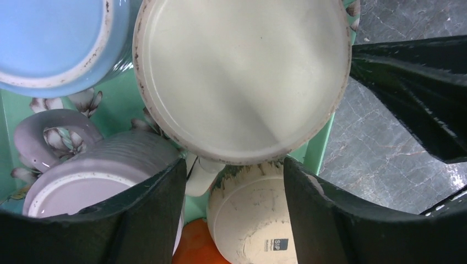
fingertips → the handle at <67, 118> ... 14.1 cm
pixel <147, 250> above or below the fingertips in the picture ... below
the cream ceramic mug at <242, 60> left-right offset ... right by 0.4 cm
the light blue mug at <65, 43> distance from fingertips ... 11.1 cm
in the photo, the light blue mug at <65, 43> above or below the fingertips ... above
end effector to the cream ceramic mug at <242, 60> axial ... 1.3 cm
